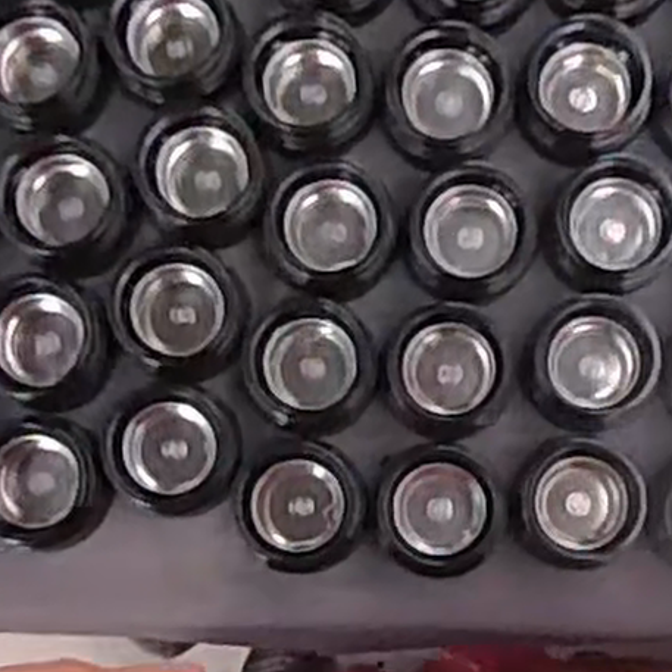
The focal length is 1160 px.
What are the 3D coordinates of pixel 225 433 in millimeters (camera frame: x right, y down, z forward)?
(-54, 49, 580)

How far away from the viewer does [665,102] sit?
23.63 inches

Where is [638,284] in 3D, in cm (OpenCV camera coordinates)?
(15.8, -2.6, 60.1)

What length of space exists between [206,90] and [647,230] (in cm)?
23.5

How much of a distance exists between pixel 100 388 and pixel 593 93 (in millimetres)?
295

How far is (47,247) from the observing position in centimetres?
60.7

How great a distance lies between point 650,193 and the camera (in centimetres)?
58.6

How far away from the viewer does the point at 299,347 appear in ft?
1.971

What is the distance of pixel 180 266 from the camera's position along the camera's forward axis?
1.933 ft

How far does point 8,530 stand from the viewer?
56.8cm

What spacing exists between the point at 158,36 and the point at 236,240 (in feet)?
0.378

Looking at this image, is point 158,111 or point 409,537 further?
point 158,111

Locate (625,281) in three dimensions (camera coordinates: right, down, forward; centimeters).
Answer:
(15.1, -2.8, 60.5)

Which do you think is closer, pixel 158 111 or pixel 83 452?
pixel 83 452

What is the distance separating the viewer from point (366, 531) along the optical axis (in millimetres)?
562

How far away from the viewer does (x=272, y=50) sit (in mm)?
597

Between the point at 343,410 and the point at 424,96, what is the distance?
166 mm

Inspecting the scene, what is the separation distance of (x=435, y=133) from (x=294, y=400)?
0.520ft

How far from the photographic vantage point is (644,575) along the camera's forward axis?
0.596 m

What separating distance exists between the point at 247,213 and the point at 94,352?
0.339 feet
